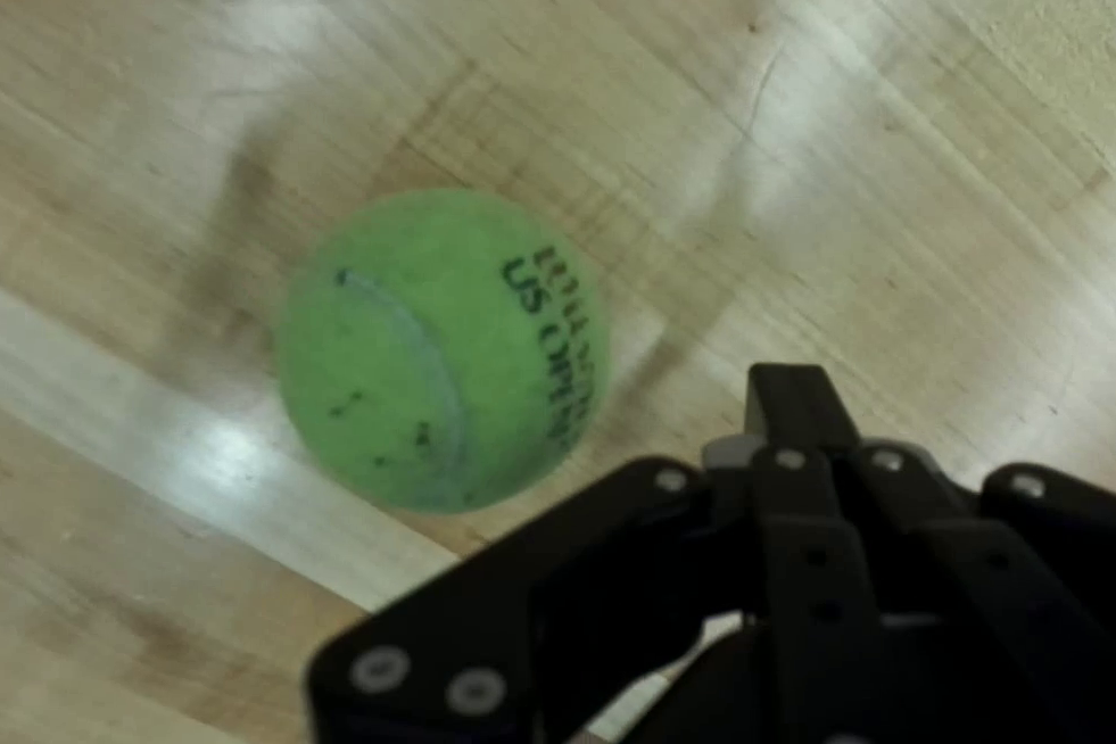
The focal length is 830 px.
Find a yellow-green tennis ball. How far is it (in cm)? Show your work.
Position in the image: (445, 352)
Edge pixels: (294, 426), (586, 275)
Apparent span = sqrt((586 - 294)^2 + (426 - 275)^2) = 329 px
Physical span: about 6.0 cm
Distance from the camera = focal length * physical span / apparent span = 830 * 6.0 / 329 = 15.1 cm
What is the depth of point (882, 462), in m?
0.125
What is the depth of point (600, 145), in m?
0.197
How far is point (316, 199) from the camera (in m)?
0.192
